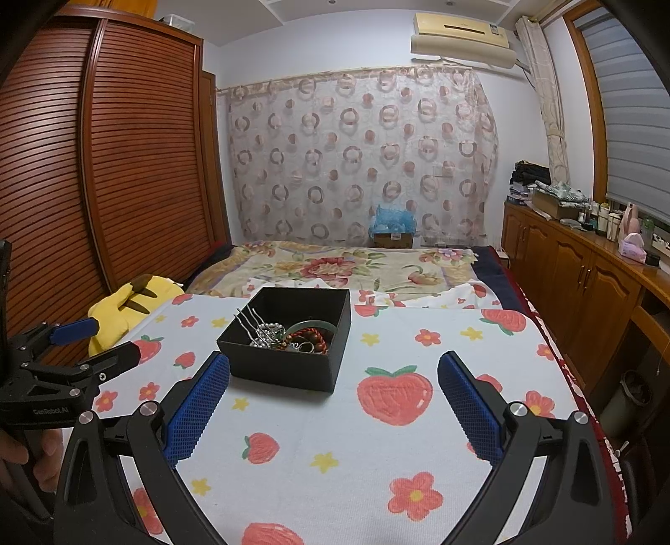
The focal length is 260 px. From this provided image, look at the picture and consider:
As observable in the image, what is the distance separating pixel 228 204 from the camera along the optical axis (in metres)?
2.271

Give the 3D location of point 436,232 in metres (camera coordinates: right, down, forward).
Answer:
(0.859, -0.423, 2.006)

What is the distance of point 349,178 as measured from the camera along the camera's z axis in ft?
6.535

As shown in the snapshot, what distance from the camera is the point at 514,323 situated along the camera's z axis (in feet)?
1.035

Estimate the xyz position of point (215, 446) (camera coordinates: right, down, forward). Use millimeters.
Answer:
(-115, 158, 194)

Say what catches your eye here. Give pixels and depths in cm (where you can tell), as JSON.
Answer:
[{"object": "strawberry cloth", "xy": [377, 439], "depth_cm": 20.0}, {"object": "pale green bangle", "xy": [318, 324]}, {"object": "wooden wardrobe", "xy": [104, 167]}, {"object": "open black box", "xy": [284, 369], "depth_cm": 25.2}, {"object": "low wooden cabinet", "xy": [586, 285]}, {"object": "yellow plush toy", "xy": [125, 305], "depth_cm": 58.2}]

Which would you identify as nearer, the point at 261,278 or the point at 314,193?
the point at 261,278

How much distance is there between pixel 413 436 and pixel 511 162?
7.529 feet

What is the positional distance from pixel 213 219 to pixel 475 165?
1.947m

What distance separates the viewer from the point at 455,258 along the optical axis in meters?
1.264

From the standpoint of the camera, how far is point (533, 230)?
1368 millimetres

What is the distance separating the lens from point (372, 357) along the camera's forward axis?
0.984 feet

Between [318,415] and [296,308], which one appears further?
[296,308]

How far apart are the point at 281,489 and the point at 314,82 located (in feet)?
7.772

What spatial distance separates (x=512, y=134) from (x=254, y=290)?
2244 mm

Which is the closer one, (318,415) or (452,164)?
(318,415)

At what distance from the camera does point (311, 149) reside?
192.8 centimetres

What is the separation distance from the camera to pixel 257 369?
26.2 centimetres
